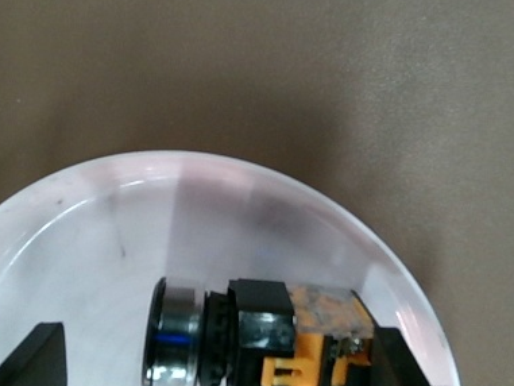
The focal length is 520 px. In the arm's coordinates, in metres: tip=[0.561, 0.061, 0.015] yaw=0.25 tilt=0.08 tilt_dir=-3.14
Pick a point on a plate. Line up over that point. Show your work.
Plate: at (73, 251)
Going straight down, the gripper lands at: (224, 339)
Offset right in the picture ≈ -0.054 m
Offset up in the picture ≈ 0.023 m
Picture right, in the arm's axes = (cos(yaw), sin(yaw)) = (cos(0.25), sin(0.25)) = (0.969, 0.247)
Picture up, in the arm's axes = (-sin(yaw), cos(yaw)) = (-0.247, 0.969)
Move = offset right · picture right + offset up · picture up = -0.054 · (0.969, 0.247) + 0.023 · (-0.247, 0.969) = (-0.058, 0.009) m
Target = tip + move = (0.561, 0.061) + (-0.058, 0.009) = (0.503, 0.070) m
Length of the move = √((-0.058)² + 0.009²) = 0.059 m
Already lined up (within 0.02 m)? 0.059 ≥ 0.02, so no
